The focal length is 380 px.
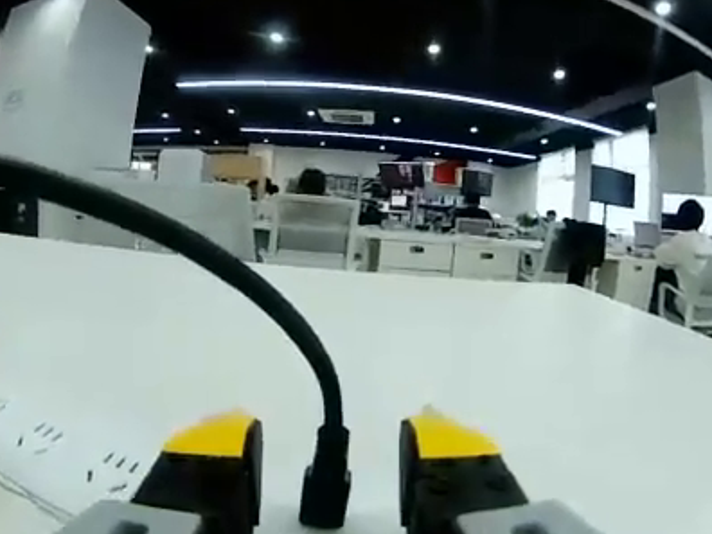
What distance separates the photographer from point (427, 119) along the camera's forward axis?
4798 millimetres

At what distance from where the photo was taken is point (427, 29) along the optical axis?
10.681 feet

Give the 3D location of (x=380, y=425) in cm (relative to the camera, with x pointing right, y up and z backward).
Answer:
(1.4, -8.6, -19.4)

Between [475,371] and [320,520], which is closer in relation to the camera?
[320,520]

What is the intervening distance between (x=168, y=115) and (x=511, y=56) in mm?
4441

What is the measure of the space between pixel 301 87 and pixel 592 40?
346.9cm

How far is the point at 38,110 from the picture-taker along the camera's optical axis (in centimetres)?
166.4

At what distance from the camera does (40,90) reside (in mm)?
1642

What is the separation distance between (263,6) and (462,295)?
141.72 inches

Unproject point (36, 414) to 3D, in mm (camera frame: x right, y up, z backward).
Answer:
(-154, -79, -127)

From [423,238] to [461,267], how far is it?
0.839 feet

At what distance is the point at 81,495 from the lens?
0.09 meters

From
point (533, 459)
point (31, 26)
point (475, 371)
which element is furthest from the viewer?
point (31, 26)

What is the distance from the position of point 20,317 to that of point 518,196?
6152 mm

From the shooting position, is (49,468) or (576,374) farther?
(576,374)

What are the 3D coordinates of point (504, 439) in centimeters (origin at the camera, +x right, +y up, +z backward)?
(8.2, -9.5, -18.1)

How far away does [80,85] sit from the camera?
1835 millimetres

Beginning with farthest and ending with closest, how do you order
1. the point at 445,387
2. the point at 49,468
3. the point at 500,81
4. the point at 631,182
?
the point at 500,81
the point at 631,182
the point at 445,387
the point at 49,468

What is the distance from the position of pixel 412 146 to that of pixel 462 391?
520.7 centimetres

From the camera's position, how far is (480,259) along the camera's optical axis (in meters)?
1.95

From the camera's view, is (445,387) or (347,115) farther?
(347,115)

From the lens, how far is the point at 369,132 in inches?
188.43

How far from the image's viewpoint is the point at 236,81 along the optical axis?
4.13 m
